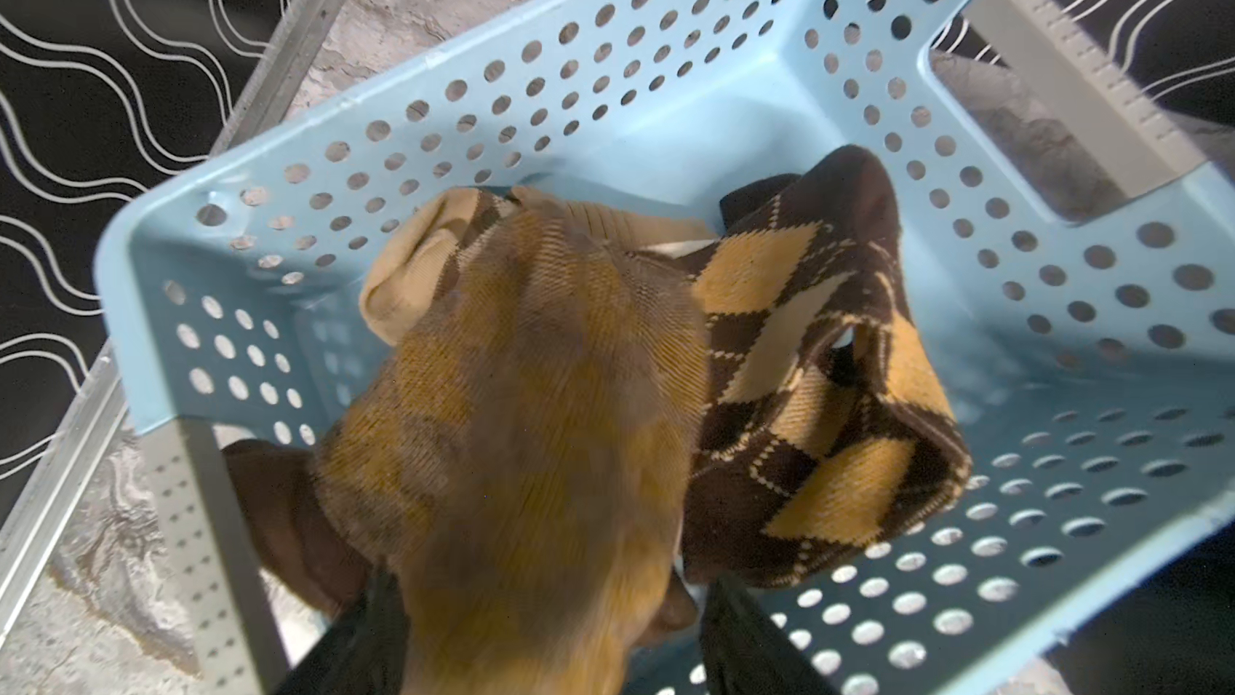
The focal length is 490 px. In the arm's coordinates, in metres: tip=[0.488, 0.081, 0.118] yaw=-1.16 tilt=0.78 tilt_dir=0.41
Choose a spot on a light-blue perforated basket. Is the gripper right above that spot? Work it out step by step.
Light-blue perforated basket: pixel (722, 57)
Spot straight below the gripper: (556, 586)
Error right in the image ≈ 0.079 m
Error up in the image ≈ 0.201 m
Image right, in the arm's axes = (cos(yaw), sin(yaw)) = (cos(-1.16), sin(-1.16)) = (0.399, -0.917)
Image up, in the arm's axes = (-sin(yaw), cos(yaw)) = (0.917, 0.399)
Move = error right × image right + error up × image up = 0.079 × (0.399, -0.917) + 0.201 × (0.917, 0.399) = (0.216, 0.008) m
Goal = tip + move = (0.488, 0.081) + (0.216, 0.008) = (0.704, 0.089) m
Distance to move = √(0.216² + 0.008²) = 0.216 m
Lined up (within 0.02 m)? 0.216 ≥ 0.02, so no
